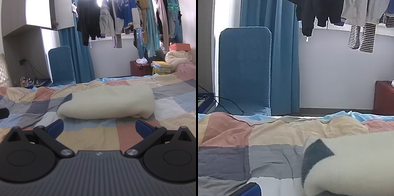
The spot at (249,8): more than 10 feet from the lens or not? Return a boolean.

False

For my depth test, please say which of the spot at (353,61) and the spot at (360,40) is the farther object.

The spot at (353,61)

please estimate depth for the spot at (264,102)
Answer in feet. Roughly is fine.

About 5 feet

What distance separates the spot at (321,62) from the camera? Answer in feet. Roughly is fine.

About 8 feet

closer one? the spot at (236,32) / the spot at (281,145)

The spot at (281,145)

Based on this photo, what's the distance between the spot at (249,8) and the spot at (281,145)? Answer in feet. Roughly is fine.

About 6 feet

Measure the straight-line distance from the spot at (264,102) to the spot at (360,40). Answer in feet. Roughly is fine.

About 3 feet

